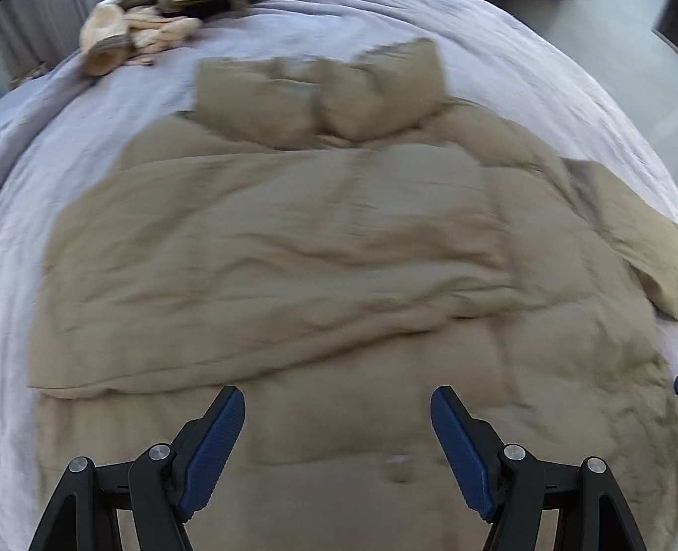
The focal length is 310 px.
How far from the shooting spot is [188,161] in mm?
192

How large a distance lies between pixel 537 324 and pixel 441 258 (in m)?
0.076

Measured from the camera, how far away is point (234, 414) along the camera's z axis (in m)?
0.096

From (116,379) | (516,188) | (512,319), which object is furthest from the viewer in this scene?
(516,188)

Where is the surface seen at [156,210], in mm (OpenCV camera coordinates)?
(-119, -46, 174)

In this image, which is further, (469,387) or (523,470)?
(469,387)

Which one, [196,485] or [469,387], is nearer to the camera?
[196,485]

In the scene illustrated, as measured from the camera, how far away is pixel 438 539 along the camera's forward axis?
103mm

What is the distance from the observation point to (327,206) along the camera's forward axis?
0.610ft

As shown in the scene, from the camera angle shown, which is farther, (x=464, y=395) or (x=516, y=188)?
(x=516, y=188)

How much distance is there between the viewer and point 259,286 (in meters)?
0.156

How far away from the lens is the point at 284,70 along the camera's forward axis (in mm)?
238

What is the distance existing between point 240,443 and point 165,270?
107 millimetres

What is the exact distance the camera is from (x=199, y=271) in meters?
0.162

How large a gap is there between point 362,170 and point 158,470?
0.668 feet

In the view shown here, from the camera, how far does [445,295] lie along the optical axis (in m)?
0.163

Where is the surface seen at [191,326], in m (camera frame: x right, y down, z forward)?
(-0.077, 0.025, 0.147)

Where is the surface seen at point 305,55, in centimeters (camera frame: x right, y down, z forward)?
(-4.5, -30.6, 34.3)

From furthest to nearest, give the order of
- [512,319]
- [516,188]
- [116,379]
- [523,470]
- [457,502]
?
[516,188]
[512,319]
[116,379]
[457,502]
[523,470]

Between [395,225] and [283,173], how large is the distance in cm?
8.2

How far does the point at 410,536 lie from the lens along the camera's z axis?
0.105 meters

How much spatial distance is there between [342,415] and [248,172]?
163mm

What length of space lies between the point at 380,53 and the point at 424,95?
2.77 inches
